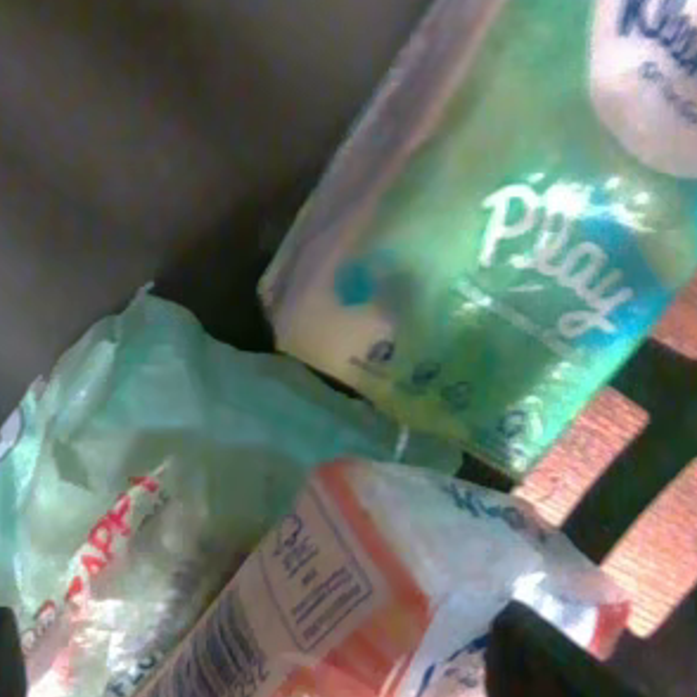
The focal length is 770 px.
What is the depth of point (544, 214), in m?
0.109
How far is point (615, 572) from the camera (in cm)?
11.6
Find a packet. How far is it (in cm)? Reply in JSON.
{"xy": [608, 88], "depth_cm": 10.2}
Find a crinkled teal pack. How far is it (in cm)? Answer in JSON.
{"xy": [155, 394], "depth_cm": 11.4}
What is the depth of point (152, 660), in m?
0.111
